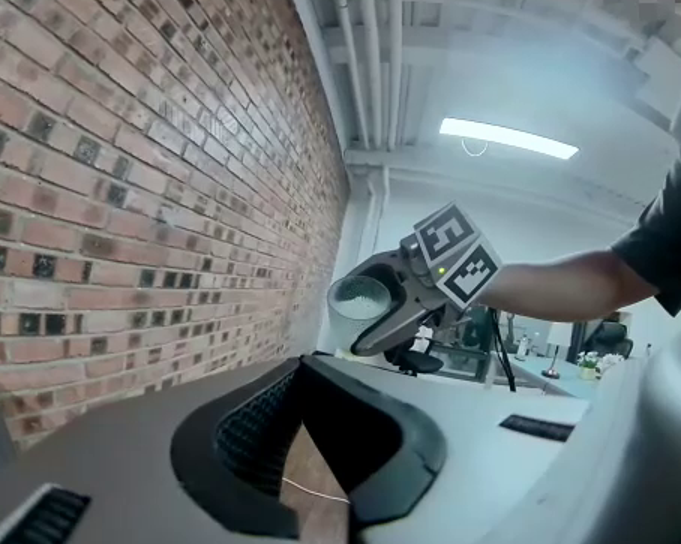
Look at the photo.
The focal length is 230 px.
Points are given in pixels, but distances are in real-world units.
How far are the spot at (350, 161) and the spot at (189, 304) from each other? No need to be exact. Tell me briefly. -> Just about 219 cm.
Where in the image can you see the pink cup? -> I don't see a pink cup.
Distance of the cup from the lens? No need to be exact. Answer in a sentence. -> That's 29 cm.
